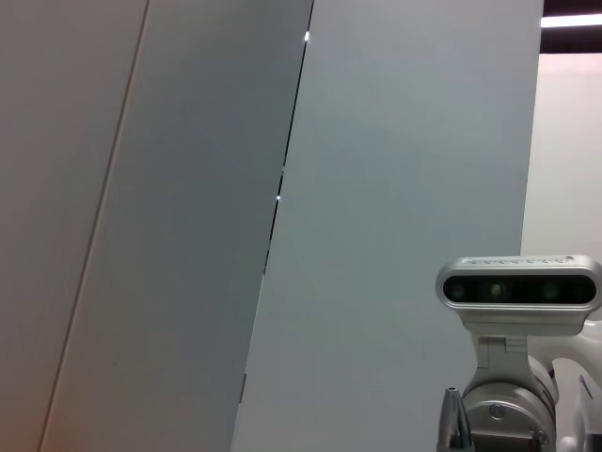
Please report the distance between the lens and the surface at x=248, y=153.
A. 1542 mm
B. 839 mm
Answer: B
how far apart the surface at x=248, y=153 and the surface at x=263, y=423
A. 1701 mm
B. 835 mm
C. 3466 mm
D. 409 mm
Answer: D
Quick one: depth of the surface at x=269, y=360?
A. 899 mm
B. 1941 mm
Answer: A
Please give distance of the surface at x=512, y=24 from the surface at x=269, y=360.
A. 1367 mm
B. 343 mm
C. 685 mm
Answer: C
